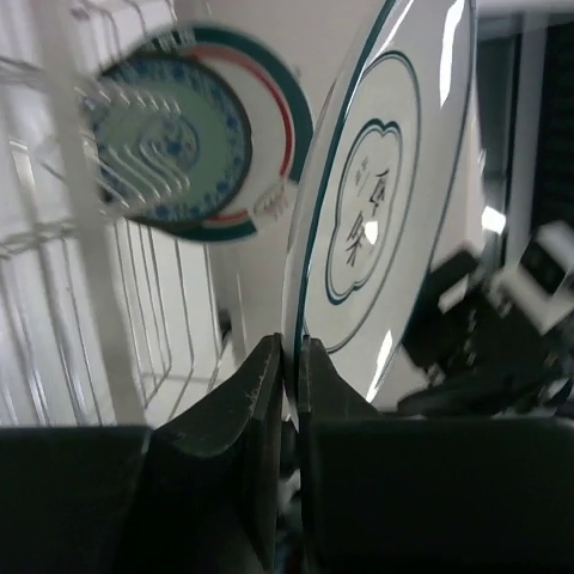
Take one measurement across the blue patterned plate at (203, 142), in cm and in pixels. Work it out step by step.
Actual span ≈ 13.5 cm
Opposite edges: (102, 171), (240, 102)
Apparent span = √((240 - 102)² + (171 - 102)²) = 154 px
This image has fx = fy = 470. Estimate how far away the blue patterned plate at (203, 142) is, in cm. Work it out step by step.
Distance = focal length · actual span / apparent span = 470 · 13.5 / 154 = 41.2 cm
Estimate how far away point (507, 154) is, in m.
3.52
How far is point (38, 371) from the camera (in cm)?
33.1
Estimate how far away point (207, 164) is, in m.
0.43
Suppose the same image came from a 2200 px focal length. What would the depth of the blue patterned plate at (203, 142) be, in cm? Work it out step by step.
Distance = focal length · actual span / apparent span = 2200 · 13.5 / 154 = 192.9 cm
